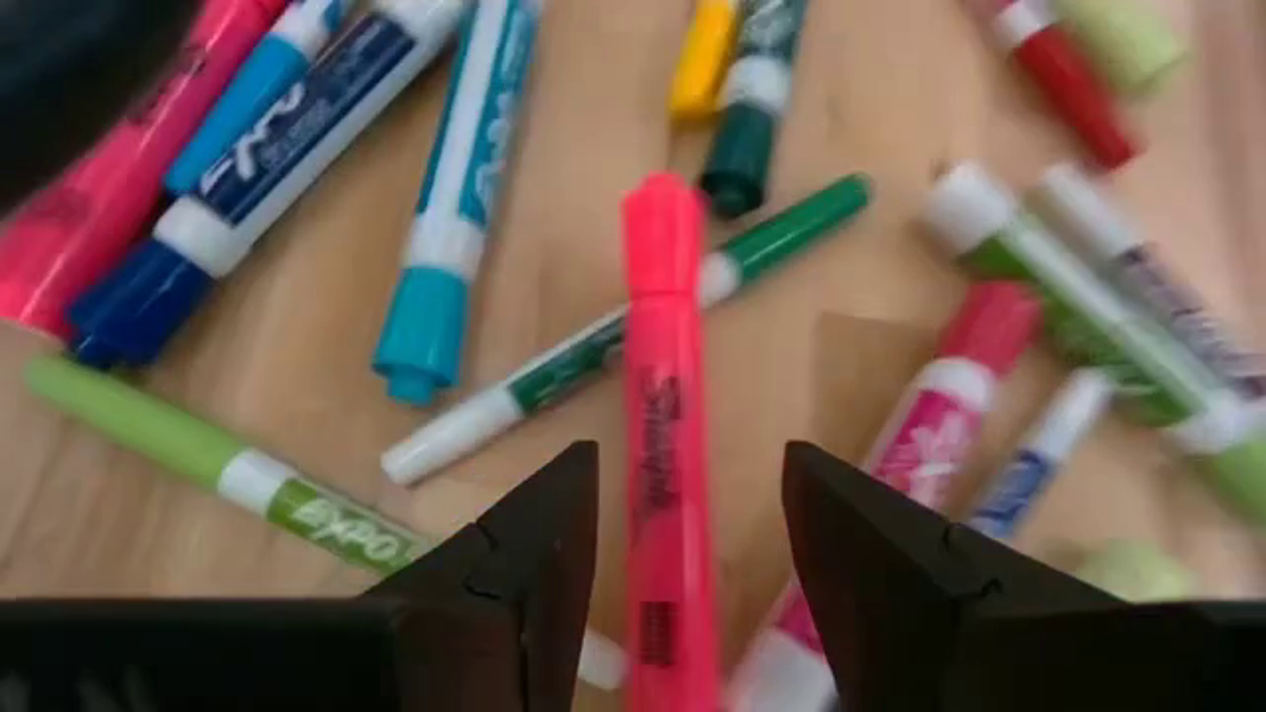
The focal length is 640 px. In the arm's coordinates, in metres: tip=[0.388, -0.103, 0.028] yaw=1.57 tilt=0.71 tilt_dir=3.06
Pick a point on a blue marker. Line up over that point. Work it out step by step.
Blue marker: at (420, 343)
Going straight down, the gripper lands at: (688, 485)
Error right in the image: about -0.054 m
Error up in the image: about 0.030 m
Image right, in the arm's axes = (cos(yaw), sin(yaw)) = (cos(1.57), sin(1.57)) = (0.001, 1.000)
Image up, in the arm's axes = (-sin(yaw), cos(yaw)) = (-1.000, 0.001)
Move = error right * image right + error up * image up = -0.054 * (0.001, 1.000) + 0.030 * (-1.000, 0.001) = (-0.030, -0.054) m
Target = tip + move = (0.388, -0.103) + (-0.030, -0.054) = (0.358, -0.157) m
Length of the move = sqrt((-0.030)^2 + (-0.054)^2) = 0.062 m
Already lined up (within 0.02 m)? 0.062 >= 0.02, so no
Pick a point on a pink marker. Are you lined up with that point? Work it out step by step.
Pink marker: at (675, 673)
Going straight down, the gripper lands at: (688, 485)
Error right in the image: about -0.002 m
Error up in the image: about -0.032 m
Image right, in the arm's axes = (cos(yaw), sin(yaw)) = (cos(1.57), sin(1.57)) = (0.001, 1.000)
Image up, in the arm's axes = (-sin(yaw), cos(yaw)) = (-1.000, 0.001)
Move = error right * image right + error up * image up = -0.002 * (0.001, 1.000) + (-0.032) * (-1.000, 0.001) = (0.032, -0.002) m
Target = tip + move = (0.388, -0.103) + (0.032, -0.002) = (0.420, -0.105) m
Length of the move = sqrt(0.032^2 + (-0.002)^2) = 0.032 m
Lined up (within 0.02 m)? 0.032 >= 0.02, so no
